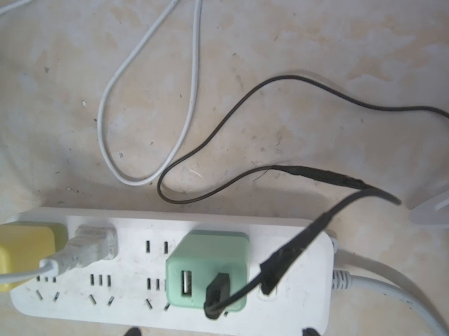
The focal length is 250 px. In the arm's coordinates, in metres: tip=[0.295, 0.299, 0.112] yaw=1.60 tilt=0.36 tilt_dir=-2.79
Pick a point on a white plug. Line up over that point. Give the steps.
White plug: at (90, 247)
Spot straight below the gripper: (229, 296)
Offset right in the image ≈ -0.089 m
Offset up in the image ≈ 0.006 m
Image right, in the arm's axes = (cos(yaw), sin(yaw)) = (cos(1.60), sin(1.60)) = (-0.029, 1.000)
Image up, in the arm's axes = (-sin(yaw), cos(yaw)) = (-1.000, -0.029)
Move = offset right × image right + offset up × image up = -0.089 × (-0.029, 1.000) + 0.006 × (-1.000, -0.029) = (-0.003, -0.089) m
Goal = tip + move = (0.295, 0.299) + (-0.003, -0.089) = (0.292, 0.210) m
Length of the move = √((-0.003)² + (-0.089)²) = 0.089 m
Already lined up (within 0.02 m)? 0.089 ≥ 0.02, so no
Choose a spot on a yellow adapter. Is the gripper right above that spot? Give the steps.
Yellow adapter: at (7, 248)
Spot straight below the gripper: (229, 296)
Offset right in the image ≈ -0.120 m
Offset up in the image ≈ 0.012 m
Image right, in the arm's axes = (cos(yaw), sin(yaw)) = (cos(1.60), sin(1.60)) = (-0.029, 1.000)
Image up, in the arm's axes = (-sin(yaw), cos(yaw)) = (-1.000, -0.029)
Move = offset right × image right + offset up × image up = -0.120 × (-0.029, 1.000) + 0.012 × (-1.000, -0.029) = (-0.009, -0.120) m
Goal = tip + move = (0.295, 0.299) + (-0.009, -0.120) = (0.286, 0.179) m
Length of the move = √((-0.009)² + (-0.120)²) = 0.120 m
Lined up (within 0.02 m)? 0.120 ≥ 0.02, so no
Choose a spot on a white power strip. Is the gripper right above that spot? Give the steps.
White power strip: at (112, 291)
Spot straight below the gripper: (229, 296)
Offset right in the image ≈ -0.086 m
Offset up in the image ≈ -0.030 m
Image right, in the arm's axes = (cos(yaw), sin(yaw)) = (cos(1.60), sin(1.60)) = (-0.029, 1.000)
Image up, in the arm's axes = (-sin(yaw), cos(yaw)) = (-1.000, -0.029)
Move = offset right × image right + offset up × image up = -0.086 × (-0.029, 1.000) + (-0.030) × (-1.000, -0.029) = (0.032, -0.085) m
Goal = tip + move = (0.295, 0.299) + (0.032, -0.085) = (0.327, 0.214) m
Length of the move = √(0.032² + (-0.085)²) = 0.091 m
Lined up (within 0.02 m)? 0.091 ≥ 0.02, so no
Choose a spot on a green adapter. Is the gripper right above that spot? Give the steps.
Green adapter: at (210, 253)
Spot straight below the gripper: (229, 296)
Offset right in the image ≈ -0.012 m
Offset up in the image ≈ 0.012 m
Image right, in the arm's axes = (cos(yaw), sin(yaw)) = (cos(1.60), sin(1.60)) = (-0.029, 1.000)
Image up, in the arm's axes = (-sin(yaw), cos(yaw)) = (-1.000, -0.029)
Move = offset right × image right + offset up × image up = -0.012 × (-0.029, 1.000) + 0.012 × (-1.000, -0.029) = (-0.012, -0.012) m
Goal = tip + move = (0.295, 0.299) + (-0.012, -0.012) = (0.283, 0.287) m
Length of the move = √((-0.012)² + (-0.012)²) = 0.017 m
Lined up (within 0.02 m)? 0.017 < 0.02, so yes
